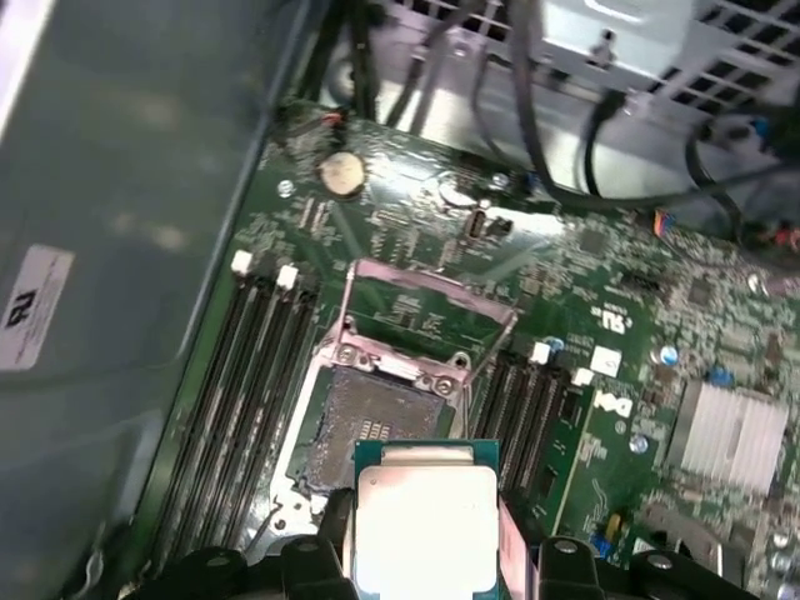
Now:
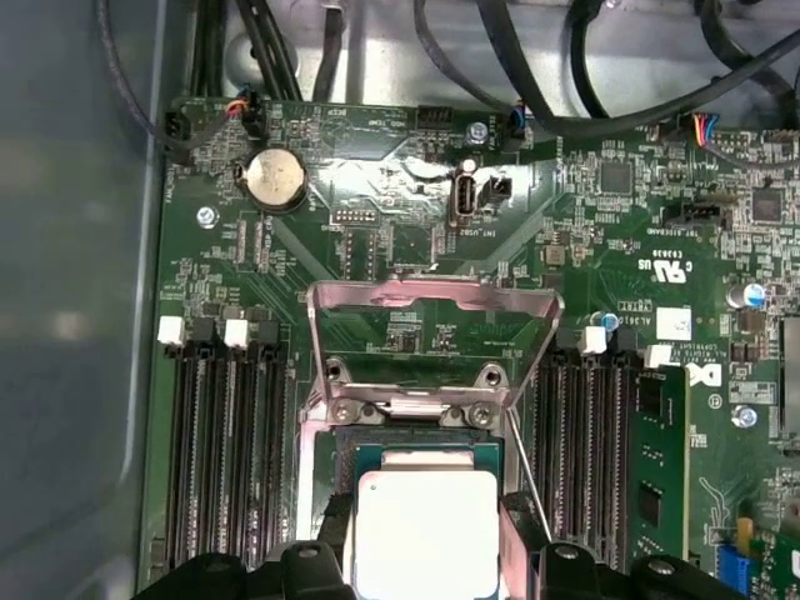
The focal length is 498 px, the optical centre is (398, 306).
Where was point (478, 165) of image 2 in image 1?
[491, 205]
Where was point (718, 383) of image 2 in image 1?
[626, 414]
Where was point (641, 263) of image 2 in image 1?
[594, 309]
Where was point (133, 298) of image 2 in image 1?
[217, 231]
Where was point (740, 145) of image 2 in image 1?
[692, 243]
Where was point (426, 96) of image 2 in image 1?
[470, 144]
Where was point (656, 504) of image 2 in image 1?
[551, 481]
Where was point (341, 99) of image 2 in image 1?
[406, 128]
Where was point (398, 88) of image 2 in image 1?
[451, 131]
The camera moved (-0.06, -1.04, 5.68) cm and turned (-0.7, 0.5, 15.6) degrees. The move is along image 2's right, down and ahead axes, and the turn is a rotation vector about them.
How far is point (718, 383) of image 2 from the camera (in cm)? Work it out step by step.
Same point in image 1: (626, 414)
Lens distortion: small
With the camera's turn undone = (626, 414) rotated by (0.7, -0.5, -15.6) degrees = (640, 343)
Parallax in x = 640 − 718 = -78 px
Pixels from centre = 640 − 398 = 242 px
Depth = (focal length × move right − pixels from centre × move ahead) / parallax = (498 × (-0.06) − 242 × 5.68) / (-78) = (-29.88 − 1374.56) / (-78) = -1404.44 / (-78) = 18.0 cm
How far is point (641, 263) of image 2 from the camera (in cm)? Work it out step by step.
Same point in image 1: (594, 309)
Lens distortion: small
With the camera's turn undone = (594, 309) rotated by (0.7, -0.5, -15.6) degrees = (582, 251)
Parallax in x = 582 − 641 = -59 px
Pixels from centre = 582 − 398 = 184 px
Depth = (focal length × move right − pixels from centre × move ahead) / parallax = (498 × (-0.06) − 184 × 5.68) / (-59) = (-29.88 − 1045.12) / (-59) = -1075 / (-59) = 18.2 cm
